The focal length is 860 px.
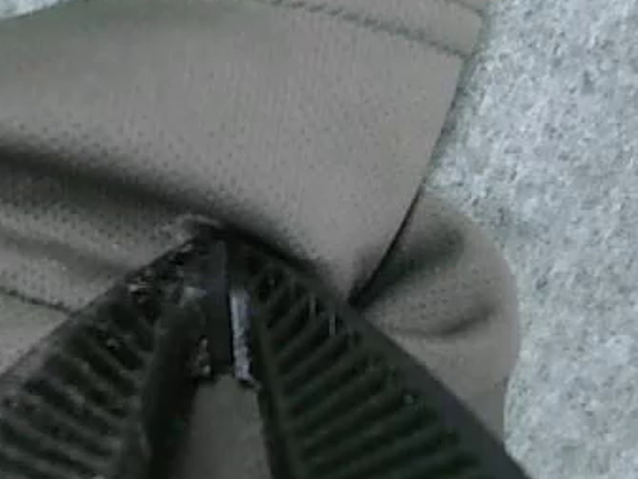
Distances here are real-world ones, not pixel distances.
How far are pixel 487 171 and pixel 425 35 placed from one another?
2.6cm

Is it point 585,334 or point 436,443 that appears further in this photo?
point 585,334

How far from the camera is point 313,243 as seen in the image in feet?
0.430

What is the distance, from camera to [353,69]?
0.132 metres

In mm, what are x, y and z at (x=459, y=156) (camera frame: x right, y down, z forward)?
(23, -14, 146)

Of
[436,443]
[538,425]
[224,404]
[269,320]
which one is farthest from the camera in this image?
[538,425]

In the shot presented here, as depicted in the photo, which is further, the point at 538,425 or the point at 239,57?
the point at 538,425

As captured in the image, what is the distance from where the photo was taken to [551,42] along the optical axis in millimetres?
148

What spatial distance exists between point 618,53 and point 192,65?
3.00 inches

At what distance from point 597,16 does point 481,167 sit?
0.109ft

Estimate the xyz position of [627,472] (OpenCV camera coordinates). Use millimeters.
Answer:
(55, 41, 164)

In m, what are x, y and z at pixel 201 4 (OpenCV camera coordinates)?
(-0.017, -0.035, 0.125)

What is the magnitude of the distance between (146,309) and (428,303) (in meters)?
0.048

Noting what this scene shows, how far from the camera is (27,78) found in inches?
4.66

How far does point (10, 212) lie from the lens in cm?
12.5

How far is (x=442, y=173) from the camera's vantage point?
145 mm

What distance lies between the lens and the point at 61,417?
0.310 feet

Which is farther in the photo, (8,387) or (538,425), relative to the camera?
(538,425)

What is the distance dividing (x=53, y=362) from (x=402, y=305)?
0.200 feet

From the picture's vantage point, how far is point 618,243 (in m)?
0.157

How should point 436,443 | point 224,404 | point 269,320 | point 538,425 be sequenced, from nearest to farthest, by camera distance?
point 436,443 → point 269,320 → point 224,404 → point 538,425

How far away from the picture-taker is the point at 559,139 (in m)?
0.151

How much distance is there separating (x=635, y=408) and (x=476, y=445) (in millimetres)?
82
